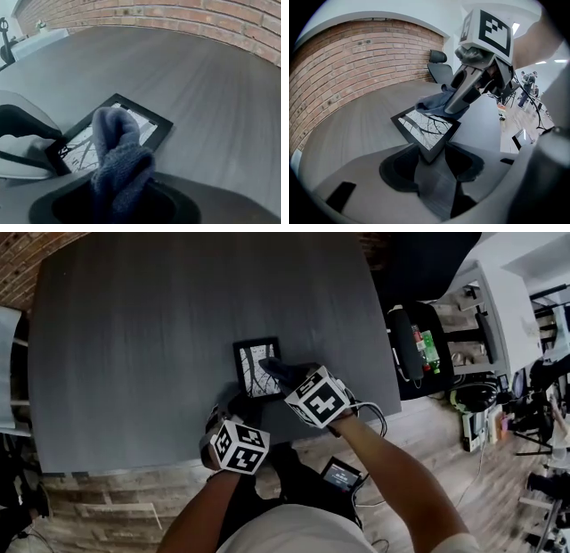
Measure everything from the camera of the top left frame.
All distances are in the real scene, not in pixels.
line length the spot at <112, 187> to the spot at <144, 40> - 515 mm
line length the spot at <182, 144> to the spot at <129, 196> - 111 mm
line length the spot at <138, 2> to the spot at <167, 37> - 304 mm
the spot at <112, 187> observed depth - 77 mm
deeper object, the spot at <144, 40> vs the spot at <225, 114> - The spot at <144, 40>
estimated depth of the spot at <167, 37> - 481 mm
